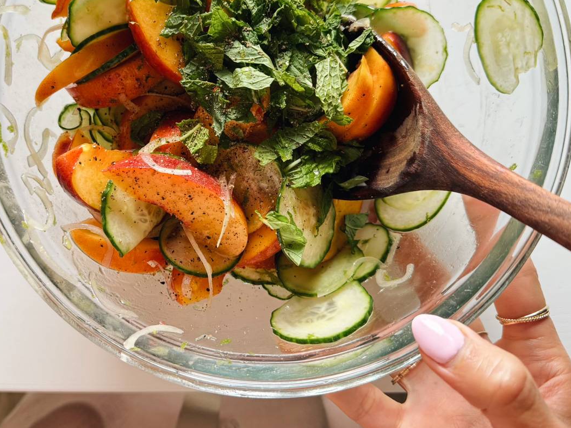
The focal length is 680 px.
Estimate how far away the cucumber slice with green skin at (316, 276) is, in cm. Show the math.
Opposite edges: (277, 266), (363, 256)
Real size ≈ 3.6 cm
Apparent size = √((363 - 277)² + (266 - 256)²) = 87 px
Distance = focal length · real size / apparent size = 680 · 3.6 / 87 = 28.1 cm
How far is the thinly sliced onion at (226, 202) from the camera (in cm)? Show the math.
Opposite edges: (223, 173), (221, 243)
Real size ≈ 2.6 cm
Apparent size = √((223 - 221)² + (243 - 173)²) = 70 px
Distance = focal length · real size / apparent size = 680 · 2.6 / 70 = 25.3 cm
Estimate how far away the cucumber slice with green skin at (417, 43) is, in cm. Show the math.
Opposite edges: (375, 10), (438, 79)
Real size ≈ 4.0 cm
Apparent size = √((438 - 375)² + (79 - 10)²) = 93 px
Distance = focal length · real size / apparent size = 680 · 4.0 / 93 = 29.2 cm
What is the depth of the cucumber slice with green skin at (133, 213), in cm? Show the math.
Opposite edges: (103, 189), (160, 222)
Real size ≈ 2.5 cm
Apparent size = √((160 - 103)² + (222 - 189)²) = 66 px
Distance = focal length · real size / apparent size = 680 · 2.5 / 66 = 25.8 cm
